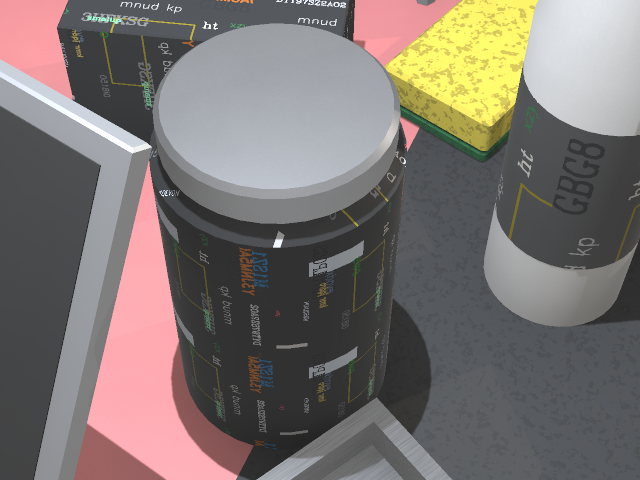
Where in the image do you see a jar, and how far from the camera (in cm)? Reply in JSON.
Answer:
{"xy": [279, 226], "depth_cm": 32.2}

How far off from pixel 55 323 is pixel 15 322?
0.055 feet

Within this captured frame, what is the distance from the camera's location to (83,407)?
331mm

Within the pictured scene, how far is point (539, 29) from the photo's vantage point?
0.370 m

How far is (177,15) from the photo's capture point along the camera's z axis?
0.478 meters

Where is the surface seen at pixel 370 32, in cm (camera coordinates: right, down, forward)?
(2.7, -11.0, 58.1)

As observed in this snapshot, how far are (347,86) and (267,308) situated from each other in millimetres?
74

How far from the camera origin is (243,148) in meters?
0.320

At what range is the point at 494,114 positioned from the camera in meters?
0.505

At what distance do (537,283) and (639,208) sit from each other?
2.15 inches

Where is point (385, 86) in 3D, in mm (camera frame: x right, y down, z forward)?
(20, -47, 337)

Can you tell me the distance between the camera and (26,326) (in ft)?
1.072

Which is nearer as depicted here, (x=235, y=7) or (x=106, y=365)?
(x=106, y=365)

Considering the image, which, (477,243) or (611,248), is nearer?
(611,248)

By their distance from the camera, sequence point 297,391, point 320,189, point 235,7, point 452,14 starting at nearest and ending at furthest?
point 320,189 → point 297,391 → point 235,7 → point 452,14

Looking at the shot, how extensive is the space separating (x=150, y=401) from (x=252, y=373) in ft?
0.255

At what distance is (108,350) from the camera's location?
0.455 metres

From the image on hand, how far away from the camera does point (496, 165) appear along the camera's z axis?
1.709 ft
